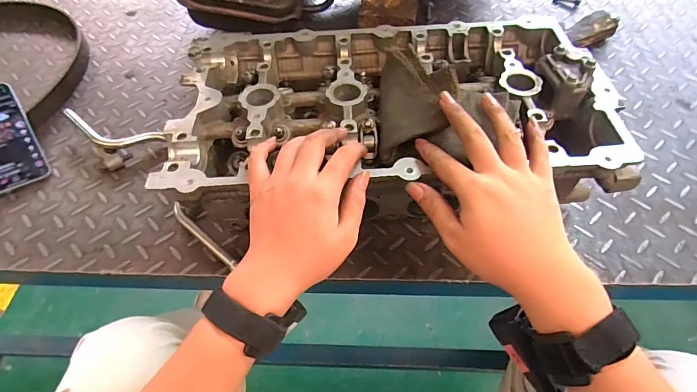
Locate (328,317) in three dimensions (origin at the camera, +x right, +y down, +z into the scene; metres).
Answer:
(-0.054, 0.329, 1.057)

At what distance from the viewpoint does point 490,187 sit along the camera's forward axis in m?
0.30

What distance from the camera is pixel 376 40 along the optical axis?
1.540 feet

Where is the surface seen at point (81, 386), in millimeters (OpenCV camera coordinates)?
(-213, 152, 313)

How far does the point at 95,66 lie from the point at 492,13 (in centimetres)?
66.6

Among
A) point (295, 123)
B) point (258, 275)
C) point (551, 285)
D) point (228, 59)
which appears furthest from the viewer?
point (228, 59)

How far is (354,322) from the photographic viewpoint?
106.5 cm

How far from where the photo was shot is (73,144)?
1.775ft

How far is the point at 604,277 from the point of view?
421 mm

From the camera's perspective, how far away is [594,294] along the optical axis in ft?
0.88

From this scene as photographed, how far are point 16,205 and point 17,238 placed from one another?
49 millimetres

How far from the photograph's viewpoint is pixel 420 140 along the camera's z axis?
0.36 metres

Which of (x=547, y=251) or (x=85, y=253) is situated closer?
(x=547, y=251)

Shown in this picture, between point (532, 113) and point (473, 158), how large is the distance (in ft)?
0.38

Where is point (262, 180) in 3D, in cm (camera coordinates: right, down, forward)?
(-7.3, -1.3, 33.1)

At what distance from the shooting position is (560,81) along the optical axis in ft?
1.29

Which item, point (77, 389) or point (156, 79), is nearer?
point (77, 389)

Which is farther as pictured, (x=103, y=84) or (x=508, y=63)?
(x=103, y=84)

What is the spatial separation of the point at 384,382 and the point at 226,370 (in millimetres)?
772

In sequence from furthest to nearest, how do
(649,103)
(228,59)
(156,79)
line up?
(156,79), (649,103), (228,59)

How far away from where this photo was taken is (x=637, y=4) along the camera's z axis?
26.03 inches

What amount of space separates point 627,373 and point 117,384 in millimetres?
370

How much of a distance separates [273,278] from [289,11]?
1.607 feet
